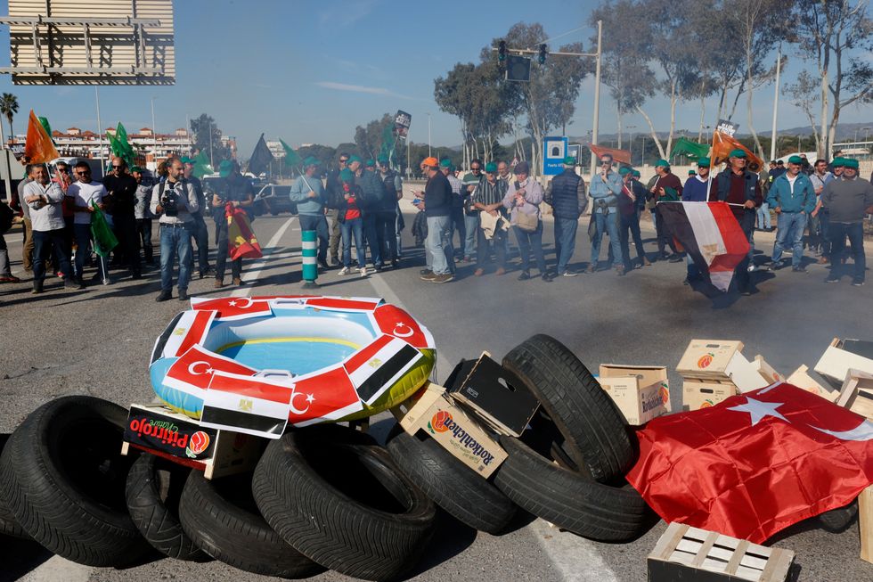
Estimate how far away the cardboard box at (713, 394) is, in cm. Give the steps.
Endpoints: (681, 393), (737, 393)
True span ≈ 38.3 cm
Span in the image = 737 - 681 = 56 px
Focal length ≈ 770 px
Distance = focal length × true span / span in the image = 770 × 38.3 / 56 = 526.6 cm
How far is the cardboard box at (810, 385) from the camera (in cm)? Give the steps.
Endpoints: (791, 373), (839, 394)
True span ≈ 35.9 cm
Span in the image = √((839 - 791)² + (394 - 373)²) = 52 px
Distance = focal length × true span / span in the image = 770 × 35.9 / 52 = 531.6 cm
